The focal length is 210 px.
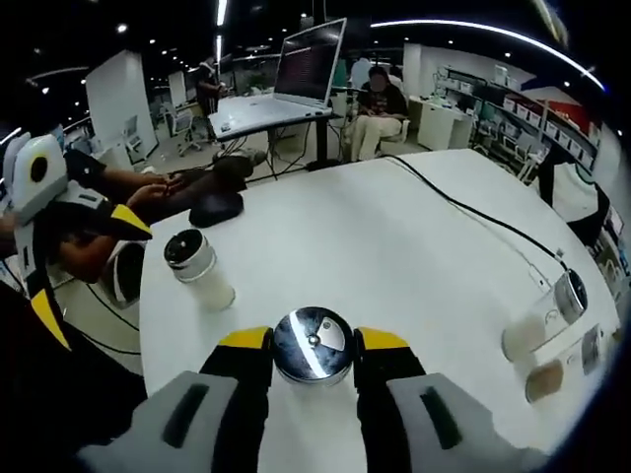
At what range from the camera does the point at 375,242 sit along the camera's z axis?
278 mm

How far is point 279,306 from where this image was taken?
0.693ft

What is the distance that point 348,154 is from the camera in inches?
74.47

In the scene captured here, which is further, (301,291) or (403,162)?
(403,162)

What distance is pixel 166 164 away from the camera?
2.602 meters

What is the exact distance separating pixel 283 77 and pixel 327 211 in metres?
0.520

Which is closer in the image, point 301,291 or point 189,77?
point 301,291

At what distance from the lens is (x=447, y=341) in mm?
168

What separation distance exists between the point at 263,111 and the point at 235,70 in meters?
4.175

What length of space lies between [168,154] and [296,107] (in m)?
3.914

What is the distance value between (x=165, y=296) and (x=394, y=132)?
6.739 feet

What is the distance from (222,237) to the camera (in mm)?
290

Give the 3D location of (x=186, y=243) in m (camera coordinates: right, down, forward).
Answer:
(-0.112, 0.008, 0.159)

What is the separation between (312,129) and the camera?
5.951ft

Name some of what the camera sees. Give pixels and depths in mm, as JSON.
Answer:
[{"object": "shiny metal cap", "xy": [313, 344], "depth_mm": 101}, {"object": "white table", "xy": [394, 246], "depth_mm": 272}]

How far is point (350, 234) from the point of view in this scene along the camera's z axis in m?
0.293

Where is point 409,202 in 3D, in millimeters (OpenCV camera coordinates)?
(179, -61, 352)

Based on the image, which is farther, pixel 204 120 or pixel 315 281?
pixel 204 120
